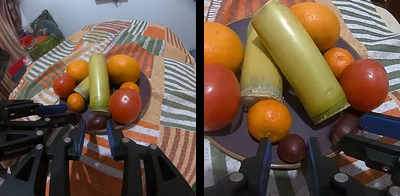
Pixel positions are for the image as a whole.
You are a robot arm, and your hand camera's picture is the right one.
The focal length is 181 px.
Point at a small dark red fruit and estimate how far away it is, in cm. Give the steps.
Pixel: (292, 148)
Edge pixels: (291, 133), (291, 163)
Size in the image = 163 - 133 = 30 px
True size ~ 2.2 cm
Distance = focal length * true size / size in the image = 181 * 2.2 / 30 = 13.3 cm
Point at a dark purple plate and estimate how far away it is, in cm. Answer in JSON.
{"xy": [231, 140], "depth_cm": 13.5}
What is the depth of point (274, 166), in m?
0.12
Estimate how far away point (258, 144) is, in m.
0.14
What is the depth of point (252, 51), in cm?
16.0
